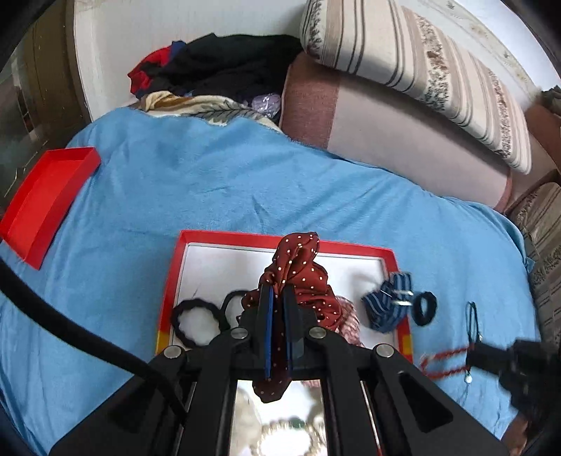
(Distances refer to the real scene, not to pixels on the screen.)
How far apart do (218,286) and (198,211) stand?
0.366 ft

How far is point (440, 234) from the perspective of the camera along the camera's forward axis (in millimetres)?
331

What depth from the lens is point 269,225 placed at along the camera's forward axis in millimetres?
275

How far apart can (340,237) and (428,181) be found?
34.7cm

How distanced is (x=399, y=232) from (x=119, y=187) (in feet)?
1.51

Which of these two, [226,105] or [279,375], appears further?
[226,105]

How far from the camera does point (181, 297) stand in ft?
0.64

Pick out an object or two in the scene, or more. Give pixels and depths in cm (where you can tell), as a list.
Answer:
- dark red polka-dot scrunchie [298,267]: 12.3 cm
- blue blanket [245,182]: 31.2 cm
- red-rimmed white tray [245,236]: 22.9 cm
- red tray lid [46,196]

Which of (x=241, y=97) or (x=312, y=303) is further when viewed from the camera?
(x=241, y=97)

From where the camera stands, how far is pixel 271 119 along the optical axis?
16.78 inches

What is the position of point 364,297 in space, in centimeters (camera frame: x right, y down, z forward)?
(9.8, 7.1, 22.9)

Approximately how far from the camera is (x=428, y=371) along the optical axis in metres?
0.19

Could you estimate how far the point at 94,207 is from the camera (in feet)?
0.81

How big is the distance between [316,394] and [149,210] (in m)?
0.30

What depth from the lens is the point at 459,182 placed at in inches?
16.16

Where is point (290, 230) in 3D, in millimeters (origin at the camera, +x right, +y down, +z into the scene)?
(14, -6, 277)

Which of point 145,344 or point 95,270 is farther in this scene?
point 95,270

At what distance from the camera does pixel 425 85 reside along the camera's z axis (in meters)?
0.25
